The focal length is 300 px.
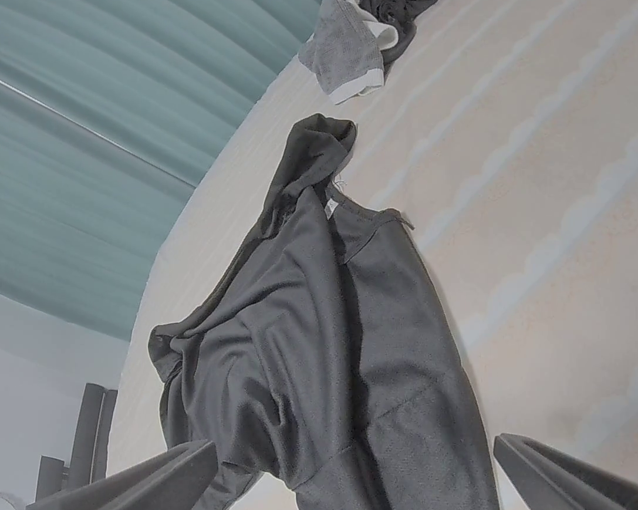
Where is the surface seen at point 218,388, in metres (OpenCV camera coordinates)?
(-0.124, 0.157, 0.339)

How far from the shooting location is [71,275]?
192.7 cm

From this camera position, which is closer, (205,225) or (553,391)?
(553,391)

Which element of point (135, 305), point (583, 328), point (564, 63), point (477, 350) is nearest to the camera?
point (583, 328)

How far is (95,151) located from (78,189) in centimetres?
28.1

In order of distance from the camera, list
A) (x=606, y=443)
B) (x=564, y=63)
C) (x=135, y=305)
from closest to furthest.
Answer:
1. (x=606, y=443)
2. (x=564, y=63)
3. (x=135, y=305)

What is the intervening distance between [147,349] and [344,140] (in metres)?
0.807

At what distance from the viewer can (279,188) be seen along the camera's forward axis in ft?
1.163

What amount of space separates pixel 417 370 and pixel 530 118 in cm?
18.5

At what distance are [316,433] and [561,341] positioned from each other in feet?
0.492

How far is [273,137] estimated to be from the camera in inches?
25.90

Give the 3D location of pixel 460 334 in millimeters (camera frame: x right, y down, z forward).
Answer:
(77, 42, 151)

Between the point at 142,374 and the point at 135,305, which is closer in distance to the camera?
the point at 142,374

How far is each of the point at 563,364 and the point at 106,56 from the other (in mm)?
1940

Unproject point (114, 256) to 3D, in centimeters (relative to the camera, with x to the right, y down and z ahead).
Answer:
(-143.4, -1.8, 193.2)

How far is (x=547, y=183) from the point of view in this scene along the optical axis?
0.146 m

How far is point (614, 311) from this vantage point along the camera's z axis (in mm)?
94

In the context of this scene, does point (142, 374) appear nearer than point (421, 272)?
No

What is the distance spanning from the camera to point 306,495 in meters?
0.162

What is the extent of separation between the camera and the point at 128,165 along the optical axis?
159.8cm

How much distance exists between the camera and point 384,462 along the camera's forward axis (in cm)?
14.3

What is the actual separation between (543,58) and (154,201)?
1.987 m

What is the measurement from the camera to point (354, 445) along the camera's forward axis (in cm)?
15.5
